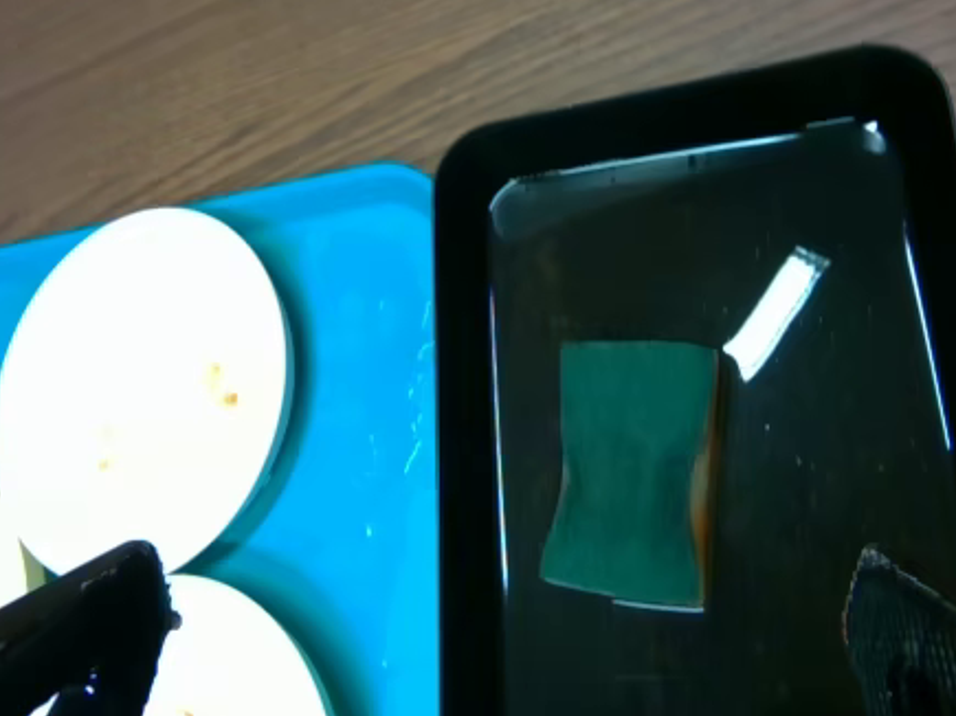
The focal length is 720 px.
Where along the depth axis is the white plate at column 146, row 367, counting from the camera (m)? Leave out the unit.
0.371
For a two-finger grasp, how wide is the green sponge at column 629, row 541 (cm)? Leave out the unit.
5.1
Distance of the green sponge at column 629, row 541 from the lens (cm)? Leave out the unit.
24.9
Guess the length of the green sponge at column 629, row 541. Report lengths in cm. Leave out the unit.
9.0
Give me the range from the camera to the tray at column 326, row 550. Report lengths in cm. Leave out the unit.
31.8
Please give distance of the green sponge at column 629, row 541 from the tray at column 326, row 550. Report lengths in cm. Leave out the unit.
14.3
